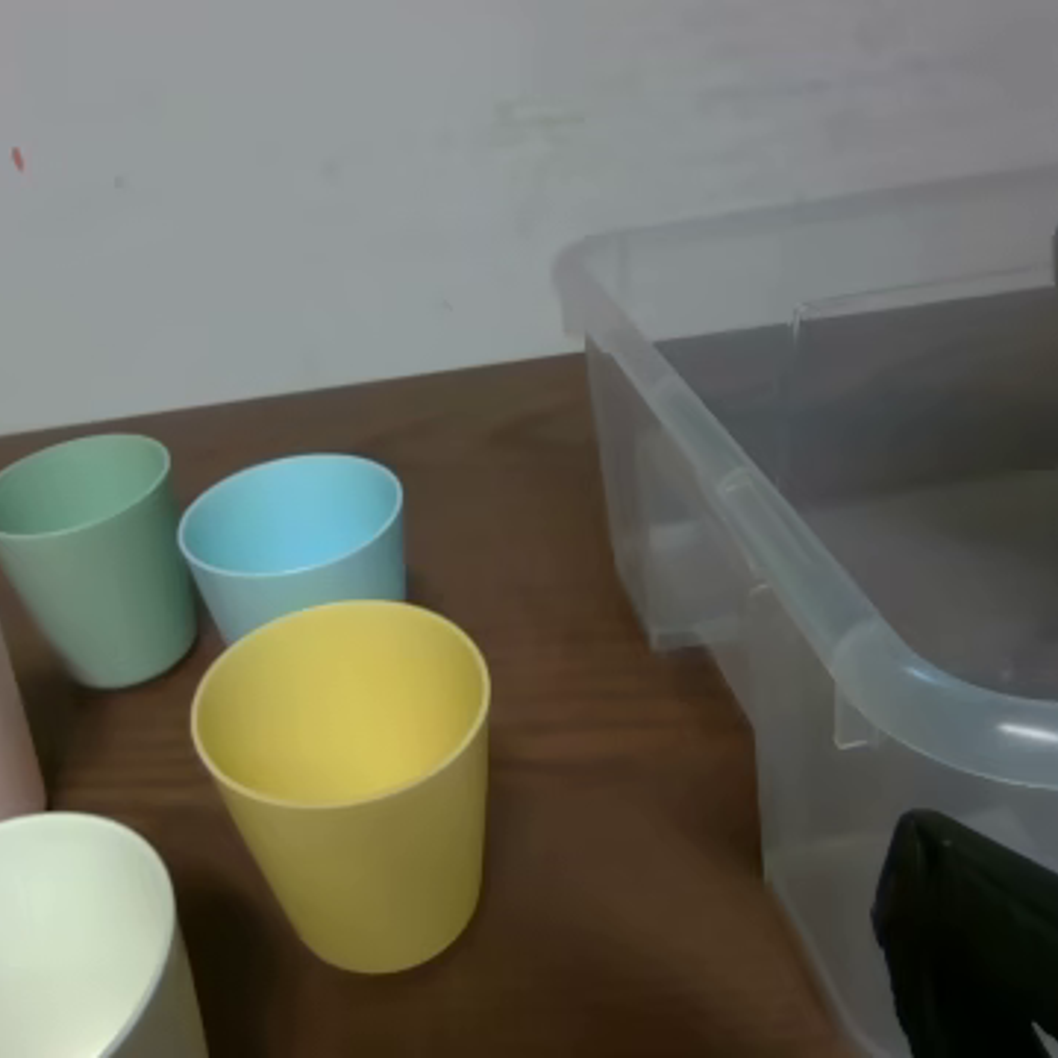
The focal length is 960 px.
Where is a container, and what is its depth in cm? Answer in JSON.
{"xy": [862, 383], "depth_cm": 38.9}
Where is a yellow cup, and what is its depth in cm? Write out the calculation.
Location: (342, 703)
Edges: (293, 614), (459, 932)
Span in the image = √((459 - 293)² + (932 - 614)²) = 359 px
True span ≈ 10.0 cm
Depth = focal length × true span / span in the image = 960 × 10.0 / 359 = 26.7 cm
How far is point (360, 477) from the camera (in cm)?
33.7
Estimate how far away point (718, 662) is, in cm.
35.1
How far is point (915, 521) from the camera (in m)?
0.40
